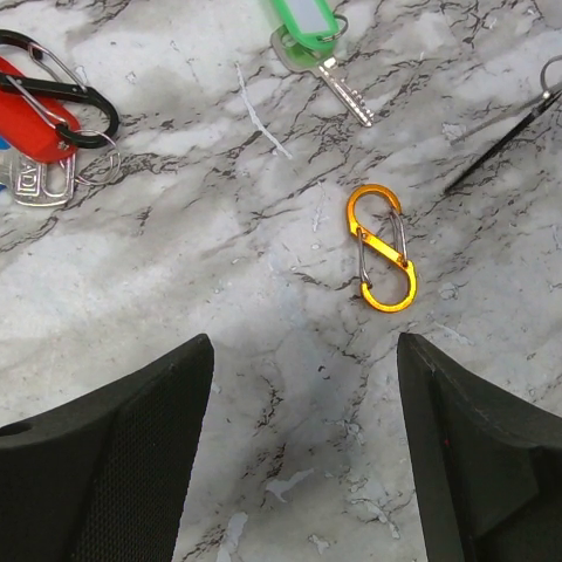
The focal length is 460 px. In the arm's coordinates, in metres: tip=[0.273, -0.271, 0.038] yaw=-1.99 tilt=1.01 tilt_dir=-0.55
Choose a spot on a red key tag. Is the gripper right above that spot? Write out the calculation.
Red key tag: at (4, 111)
Spot straight below the gripper: (294, 344)
Gap right in the image ≈ -0.099 m
Gap up in the image ≈ 0.077 m
Image right, in the arm's axes = (cos(yaw), sin(yaw)) = (cos(-1.99), sin(-1.99)) = (-0.407, -0.913)
Image up, in the arm's axes = (-sin(yaw), cos(yaw)) = (0.913, -0.407)
Move = gap right × image right + gap up × image up = -0.099 × (-0.407, -0.913) + 0.077 × (0.913, -0.407) = (0.111, 0.059) m
Target = tip + move = (0.273, -0.271) + (0.111, 0.059) = (0.384, -0.212) m
Distance to move = √(0.111² + 0.059²) = 0.126 m
Lined up (within 0.02 m)? 0.126 ≥ 0.02, so no
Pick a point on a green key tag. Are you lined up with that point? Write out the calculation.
Green key tag: at (312, 22)
Spot straight below the gripper: (294, 344)
Gap right in the image ≈ 0.005 m
Gap up in the image ≈ 0.125 m
Image right, in the arm's axes = (cos(yaw), sin(yaw)) = (cos(-1.99), sin(-1.99)) = (-0.407, -0.913)
Image up, in the arm's axes = (-sin(yaw), cos(yaw)) = (0.913, -0.407)
Move = gap right × image right + gap up × image up = 0.005 × (-0.407, -0.913) + 0.125 × (0.913, -0.407) = (0.112, -0.055) m
Target = tip + move = (0.273, -0.271) + (0.112, -0.055) = (0.385, -0.326) m
Distance to move = √(0.112² + (-0.055)²) = 0.125 m
Lined up (within 0.02 m)? 0.125 ≥ 0.02, so no
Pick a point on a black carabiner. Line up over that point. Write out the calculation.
Black carabiner: at (77, 93)
Spot straight below the gripper: (294, 344)
Gap right in the image ≈ -0.079 m
Gap up in the image ≈ 0.089 m
Image right, in the arm's axes = (cos(yaw), sin(yaw)) = (cos(-1.99), sin(-1.99)) = (-0.407, -0.913)
Image up, in the arm's axes = (-sin(yaw), cos(yaw)) = (0.913, -0.407)
Move = gap right × image right + gap up × image up = -0.079 × (-0.407, -0.913) + 0.089 × (0.913, -0.407) = (0.113, 0.036) m
Target = tip + move = (0.273, -0.271) + (0.113, 0.036) = (0.386, -0.235) m
Distance to move = √(0.113² + 0.036²) = 0.119 m
Lined up before the move (within 0.02 m)? 0.119 ≥ 0.02, so no
